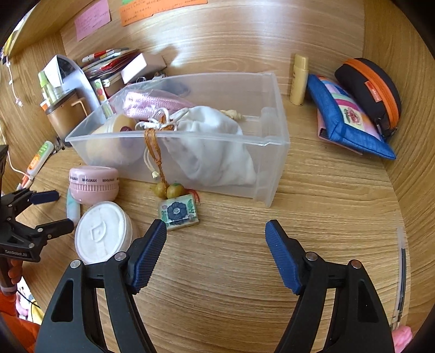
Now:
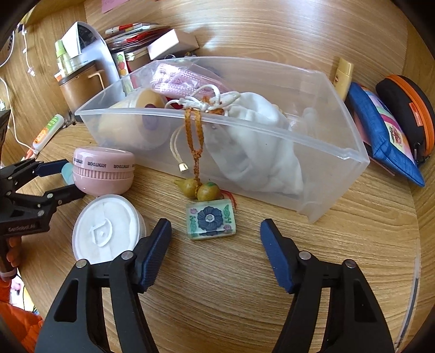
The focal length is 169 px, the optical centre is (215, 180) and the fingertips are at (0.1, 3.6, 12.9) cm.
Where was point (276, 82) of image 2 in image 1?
[232, 90]
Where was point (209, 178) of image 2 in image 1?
[175, 180]
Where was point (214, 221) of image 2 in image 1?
[180, 213]
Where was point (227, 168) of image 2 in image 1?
[188, 170]
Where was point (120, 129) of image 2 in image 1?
[103, 150]
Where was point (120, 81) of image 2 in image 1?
[100, 107]
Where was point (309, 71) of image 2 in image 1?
[259, 74]
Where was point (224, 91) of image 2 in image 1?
[180, 107]
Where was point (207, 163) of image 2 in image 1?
[174, 169]
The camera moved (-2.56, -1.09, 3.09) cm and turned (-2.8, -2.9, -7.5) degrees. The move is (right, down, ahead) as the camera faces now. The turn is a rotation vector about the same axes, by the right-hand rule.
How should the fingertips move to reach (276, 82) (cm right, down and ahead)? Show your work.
In image 1: (232, 90)
Lens distortion: too large to triangulate
Estimated depth ≈ 18.1 cm
Right of the camera ≈ 8.0 cm
Down from the camera ≈ -12.7 cm
From the fingertips = (right, down, depth) − fingertips = (8.0, -12.7, 18.1) − (0.1, 3.6, 12.9) = (7.9, -16.3, 5.2) cm
Is that point where the fingertips would close? no
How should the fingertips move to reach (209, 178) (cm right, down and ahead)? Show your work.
In image 1: (175, 180)
Lens distortion: small
With the camera's turn undone = (175, 180) rotated by (2.8, 2.9, 7.5) degrees = (185, 167)
Parallax in x = 185 − 209 = -24 px
Pixels from centre = 185 − 215 = -30 px
Depth = (focal length × move right − pixels from centre × move ahead) / parallax = (169 × (-2.56) − (-30) × 3.09) / (-24) = (-432.64 − (-92.7)) / (-24) = -339.94 / (-24) = 14.2 cm
Right of the camera = (x − centre x) × depth / focal length = (209 − 215) × 14.2 / 169 = -0.5 cm
Down from the camera = (y − centre y) × depth / focal length = (178 − 180) × 14.2 / 169 = -0.2 cm
From the fingertips = (right, down, depth) − fingertips = (-0.5, -0.2, 14.2) − (0.1, 3.6, 12.9) = (-0.6, -3.8, 1.3) cm
Is that point where the fingertips would close? no
